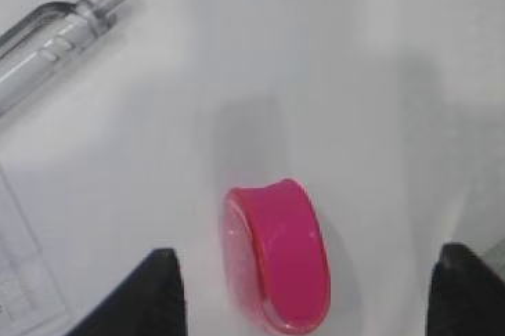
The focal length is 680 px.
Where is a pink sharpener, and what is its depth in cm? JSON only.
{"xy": [273, 242], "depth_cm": 16.6}
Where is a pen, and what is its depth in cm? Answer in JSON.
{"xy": [46, 42], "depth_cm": 17.6}
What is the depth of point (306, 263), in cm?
16.7
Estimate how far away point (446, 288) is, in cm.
10.7
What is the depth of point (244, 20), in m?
0.20
